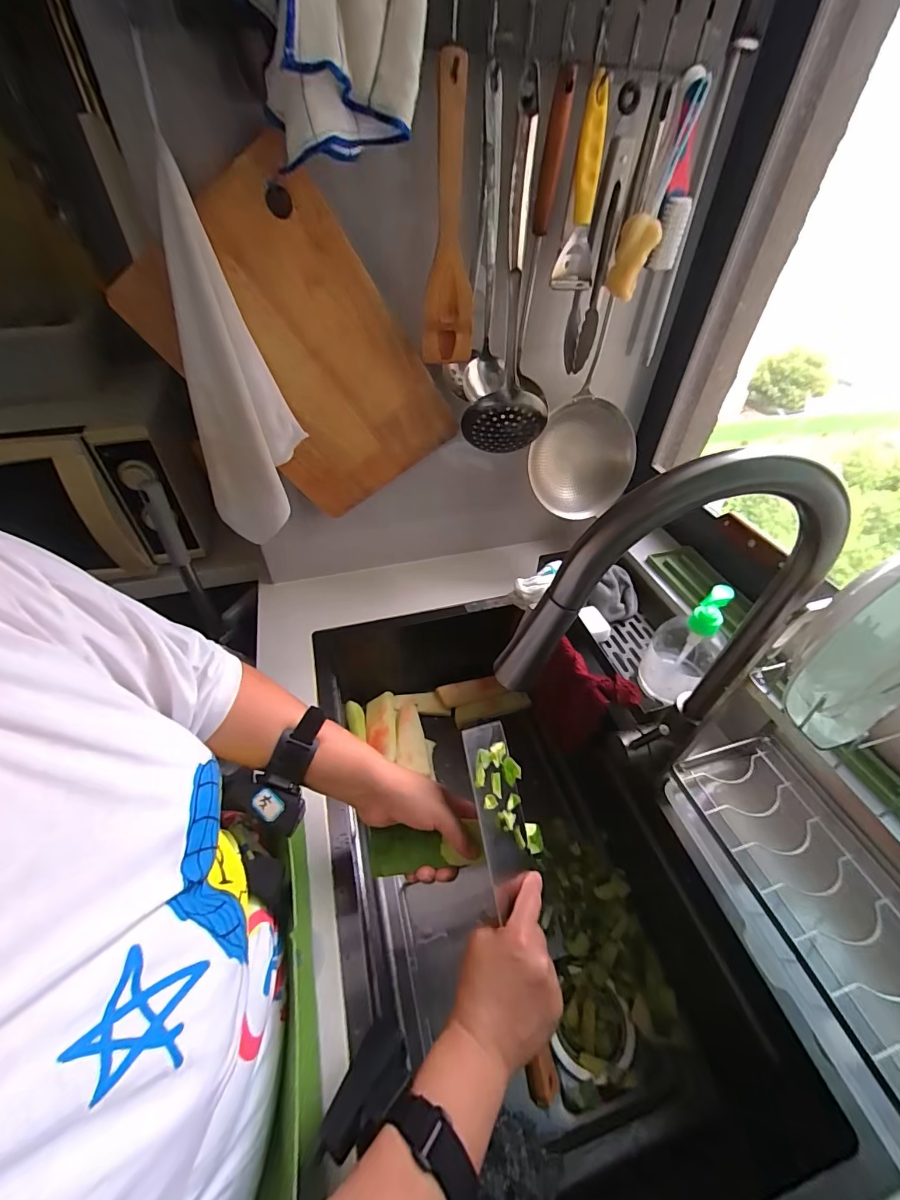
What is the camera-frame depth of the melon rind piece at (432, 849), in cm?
44.1
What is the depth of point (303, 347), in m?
0.53
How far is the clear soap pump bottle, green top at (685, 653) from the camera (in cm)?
52.3
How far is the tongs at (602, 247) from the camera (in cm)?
52.5
